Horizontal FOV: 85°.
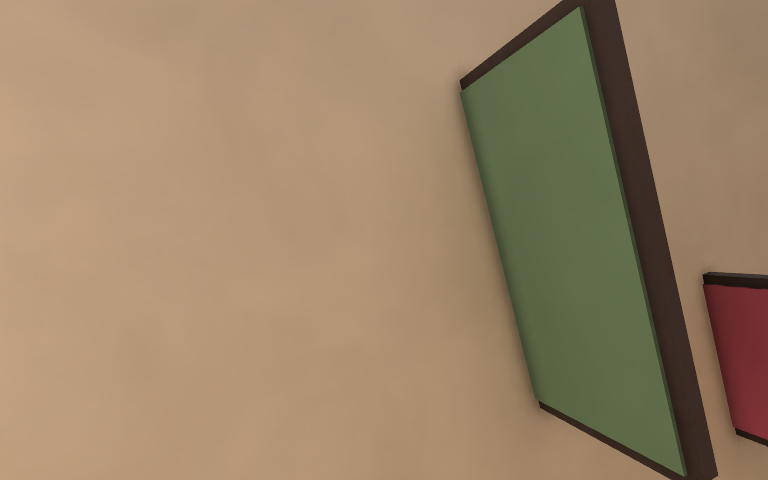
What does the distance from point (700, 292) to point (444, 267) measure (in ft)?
2.139

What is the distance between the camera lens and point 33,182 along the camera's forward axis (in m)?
0.562

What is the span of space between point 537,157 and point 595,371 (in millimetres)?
336

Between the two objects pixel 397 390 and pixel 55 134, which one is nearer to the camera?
pixel 55 134

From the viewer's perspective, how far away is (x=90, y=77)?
585 mm

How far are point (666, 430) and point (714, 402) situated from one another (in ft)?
1.953

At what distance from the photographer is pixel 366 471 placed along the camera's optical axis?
701 mm

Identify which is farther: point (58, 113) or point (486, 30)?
point (486, 30)

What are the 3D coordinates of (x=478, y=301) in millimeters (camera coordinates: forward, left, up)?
(774, -175, -114)

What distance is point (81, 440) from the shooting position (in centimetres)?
57.5

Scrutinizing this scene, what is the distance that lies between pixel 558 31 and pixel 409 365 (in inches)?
21.72

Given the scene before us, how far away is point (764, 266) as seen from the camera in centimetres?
102.7

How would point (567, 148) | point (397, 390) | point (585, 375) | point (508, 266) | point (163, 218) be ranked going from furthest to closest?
point (508, 266)
point (397, 390)
point (585, 375)
point (163, 218)
point (567, 148)

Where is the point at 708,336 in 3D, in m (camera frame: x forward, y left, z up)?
(0.962, -0.747, -0.222)

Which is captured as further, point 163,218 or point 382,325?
point 382,325

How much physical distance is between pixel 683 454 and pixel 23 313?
2.890 feet

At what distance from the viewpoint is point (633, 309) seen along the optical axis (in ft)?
1.763

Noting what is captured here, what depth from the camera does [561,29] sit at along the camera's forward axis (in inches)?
20.63

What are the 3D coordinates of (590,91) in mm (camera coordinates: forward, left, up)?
(509, -252, 181)

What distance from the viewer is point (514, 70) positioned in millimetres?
620

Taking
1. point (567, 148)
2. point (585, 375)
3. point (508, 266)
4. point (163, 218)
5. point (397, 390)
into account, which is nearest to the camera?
point (567, 148)

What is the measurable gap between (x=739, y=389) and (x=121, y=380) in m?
1.235

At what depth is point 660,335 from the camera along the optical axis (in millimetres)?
518
